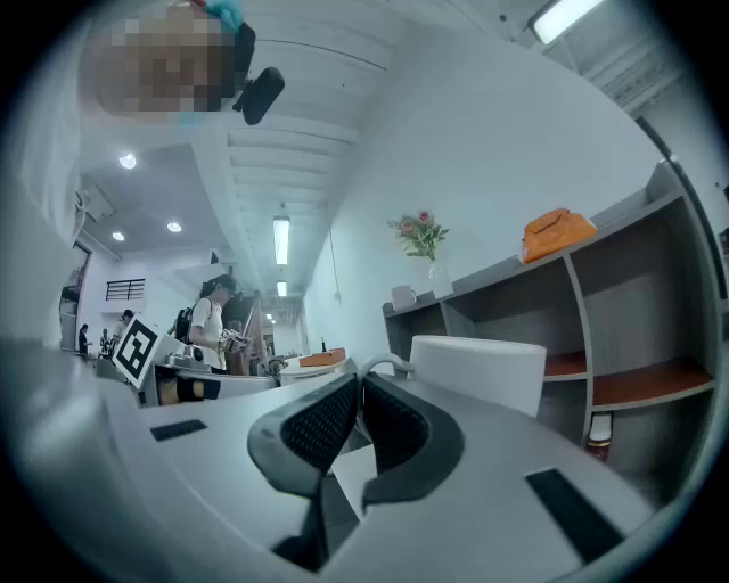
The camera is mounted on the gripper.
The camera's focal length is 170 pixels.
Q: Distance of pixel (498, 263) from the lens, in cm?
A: It's roughly 41.1 centimeters from the lens.
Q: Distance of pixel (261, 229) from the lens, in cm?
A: It's roughly 255.0 centimeters from the lens.
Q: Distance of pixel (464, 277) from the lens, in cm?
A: It's roughly 52.1 centimeters from the lens.
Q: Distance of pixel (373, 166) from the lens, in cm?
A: It's roughly 104.2 centimeters from the lens.
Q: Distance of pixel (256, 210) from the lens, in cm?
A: It's roughly 213.7 centimeters from the lens.
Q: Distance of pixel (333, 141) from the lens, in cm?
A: It's roughly 140.1 centimeters from the lens.
